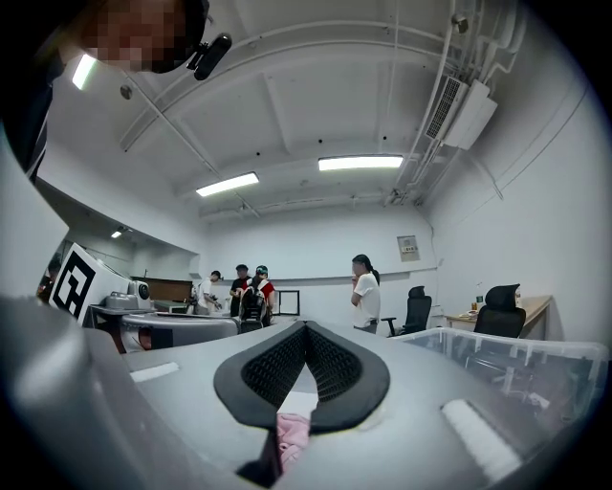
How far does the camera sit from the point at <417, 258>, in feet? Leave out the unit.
8.3

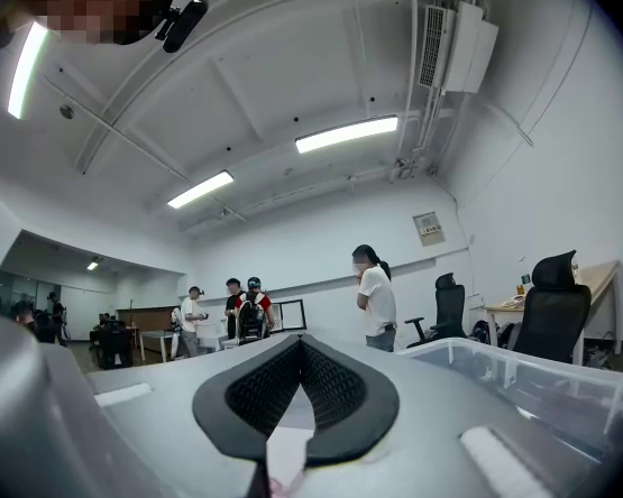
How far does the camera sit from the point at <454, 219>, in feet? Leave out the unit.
8.0

